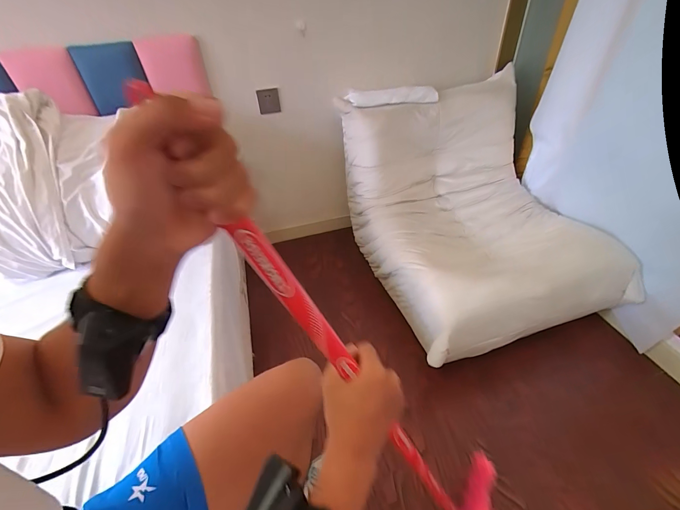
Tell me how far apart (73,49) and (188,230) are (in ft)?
4.933

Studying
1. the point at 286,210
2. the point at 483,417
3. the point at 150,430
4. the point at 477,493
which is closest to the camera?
the point at 150,430

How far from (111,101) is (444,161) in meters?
1.365

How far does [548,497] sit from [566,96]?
1.388m

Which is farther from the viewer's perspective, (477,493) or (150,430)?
(477,493)

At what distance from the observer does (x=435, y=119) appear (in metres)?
1.402

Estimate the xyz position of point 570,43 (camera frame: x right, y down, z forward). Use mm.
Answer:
(843, -774, 1190)

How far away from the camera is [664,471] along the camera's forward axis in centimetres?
91.8

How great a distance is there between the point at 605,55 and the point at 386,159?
83.4cm

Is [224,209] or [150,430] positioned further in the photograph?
[150,430]

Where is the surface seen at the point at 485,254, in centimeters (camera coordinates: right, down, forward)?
(56.1, -0.3, 125.4)

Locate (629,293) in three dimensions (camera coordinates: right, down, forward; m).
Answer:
(1.002, 0.135, 1.127)

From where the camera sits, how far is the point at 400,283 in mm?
1192

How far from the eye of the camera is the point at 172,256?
22.6cm

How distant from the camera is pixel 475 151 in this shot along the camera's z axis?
4.958 feet

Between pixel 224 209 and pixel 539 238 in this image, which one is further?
pixel 539 238

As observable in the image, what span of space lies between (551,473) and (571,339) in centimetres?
50.8

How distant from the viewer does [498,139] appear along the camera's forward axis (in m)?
1.512

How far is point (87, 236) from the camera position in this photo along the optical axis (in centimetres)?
91.5

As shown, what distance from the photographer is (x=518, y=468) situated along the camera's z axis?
2.959 ft

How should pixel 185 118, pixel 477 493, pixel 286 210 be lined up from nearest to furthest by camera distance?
1. pixel 185 118
2. pixel 477 493
3. pixel 286 210

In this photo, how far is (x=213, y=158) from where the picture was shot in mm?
192

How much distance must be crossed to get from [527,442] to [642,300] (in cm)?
64.1
